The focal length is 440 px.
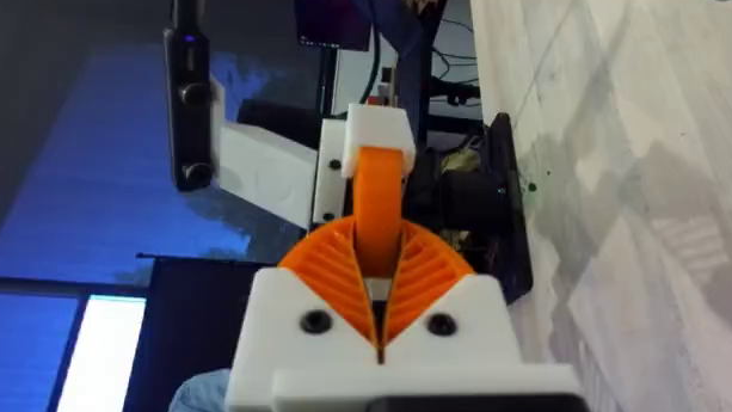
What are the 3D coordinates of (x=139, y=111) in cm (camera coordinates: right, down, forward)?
(-140.0, -58.4, 269.9)

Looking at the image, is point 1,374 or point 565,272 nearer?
point 565,272

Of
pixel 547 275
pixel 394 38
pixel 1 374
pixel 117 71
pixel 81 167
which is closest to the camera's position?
pixel 547 275

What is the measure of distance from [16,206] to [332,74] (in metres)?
1.937

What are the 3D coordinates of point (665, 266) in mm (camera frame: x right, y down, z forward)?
(163, 33, 237)

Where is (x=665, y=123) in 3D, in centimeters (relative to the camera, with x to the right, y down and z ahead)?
(17.0, -4.7, 24.6)

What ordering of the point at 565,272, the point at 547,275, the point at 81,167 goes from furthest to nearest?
1. the point at 81,167
2. the point at 547,275
3. the point at 565,272

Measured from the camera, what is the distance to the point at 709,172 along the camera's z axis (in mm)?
214

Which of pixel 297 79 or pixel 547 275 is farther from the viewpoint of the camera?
pixel 297 79

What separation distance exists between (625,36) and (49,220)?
2800 millimetres

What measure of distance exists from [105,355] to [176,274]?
0.641 meters

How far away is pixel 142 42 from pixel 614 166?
3.275 metres

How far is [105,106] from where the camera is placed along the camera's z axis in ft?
8.786

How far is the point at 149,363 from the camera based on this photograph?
5.874 ft

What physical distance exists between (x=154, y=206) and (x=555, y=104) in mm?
2502

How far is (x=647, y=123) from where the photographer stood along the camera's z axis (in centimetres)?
26.0

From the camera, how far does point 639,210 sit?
0.859 feet

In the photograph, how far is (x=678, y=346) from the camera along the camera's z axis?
0.224 m

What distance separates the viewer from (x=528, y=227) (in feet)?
1.334

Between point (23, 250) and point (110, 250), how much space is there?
423 millimetres

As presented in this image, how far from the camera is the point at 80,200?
2.427 m

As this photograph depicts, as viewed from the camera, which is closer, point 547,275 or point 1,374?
point 547,275

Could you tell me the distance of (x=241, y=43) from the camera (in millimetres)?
3019
